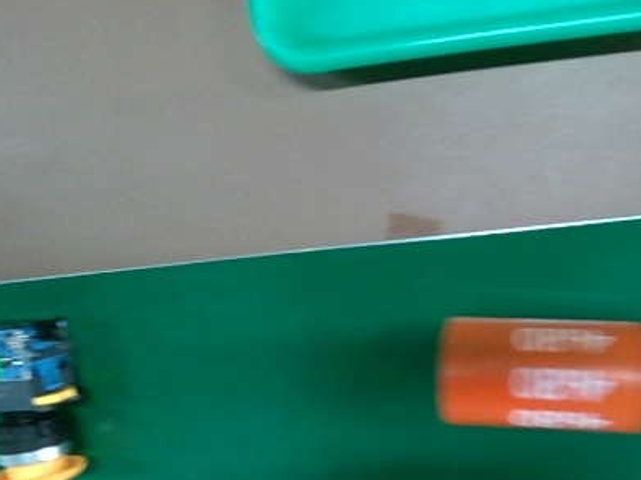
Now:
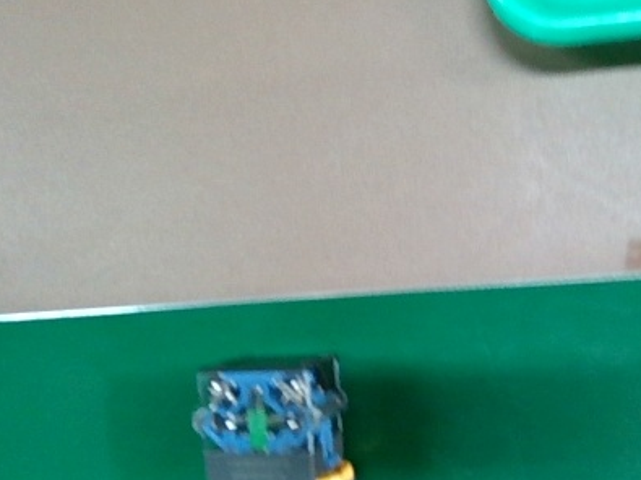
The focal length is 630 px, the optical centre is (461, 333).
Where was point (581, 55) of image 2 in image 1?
[342, 76]
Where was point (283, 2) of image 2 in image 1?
[121, 43]
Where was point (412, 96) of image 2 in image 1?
[224, 112]
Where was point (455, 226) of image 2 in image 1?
[264, 209]
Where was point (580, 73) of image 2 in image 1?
[342, 89]
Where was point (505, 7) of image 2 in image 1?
[266, 47]
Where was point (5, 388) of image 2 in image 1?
out of view
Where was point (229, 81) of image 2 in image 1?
[89, 106]
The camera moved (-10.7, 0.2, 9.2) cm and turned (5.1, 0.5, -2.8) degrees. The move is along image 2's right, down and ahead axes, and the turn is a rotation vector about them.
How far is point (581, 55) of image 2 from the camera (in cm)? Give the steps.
Match in image 1: (342, 76)
Lens distortion: small
Corrected for the turn = (342, 76) rotated by (-5.1, -0.5, 2.8) degrees = (351, 134)
Parallax in x = 351 - 581 = -230 px
Pixels from centre = 351 - 461 = -110 px
Depth = (focal length * move right - pixels from centre * move ahead) / parallax = (630 * (-10.7) - (-110) * 9.2) / (-230) = (-6741 - (-1012)) / (-230) = -5729 / (-230) = 24.9 cm
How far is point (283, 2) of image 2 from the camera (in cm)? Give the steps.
Match in image 1: (121, 43)
Lens distortion: small
Corrected for the turn = (121, 43) rotated by (-5.1, -0.5, 2.8) degrees = (139, 92)
Parallax in x = 139 - 283 = -144 px
Pixels from centre = 139 - 461 = -322 px
Depth = (focal length * move right - pixels from centre * move ahead) / parallax = (630 * (-10.7) - (-322) * 9.2) / (-144) = (-6741 - (-2962.4)) / (-144) = -3778.6 / (-144) = 26.2 cm
